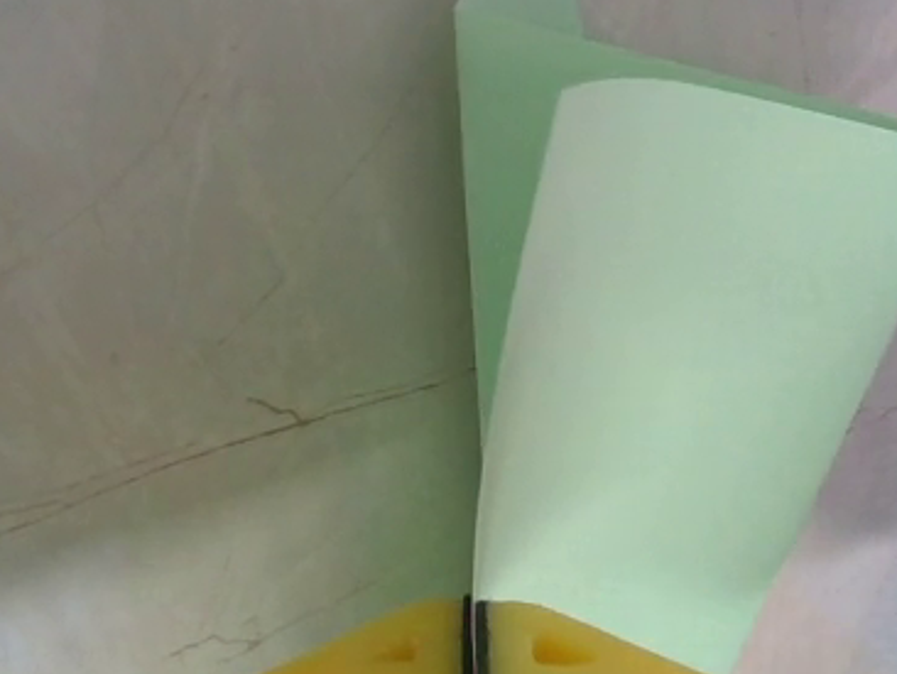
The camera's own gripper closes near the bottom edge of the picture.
- From the hand camera, give the paper at (680, 366)'s vertical offset from the gripper centerline. Write numbers in words.
- up by one centimetre
- Camera distance of the paper at (680, 366)? Write numbers in words.
- twelve centimetres
- is the paper at (680, 366) more right than the gripper fingers
- yes
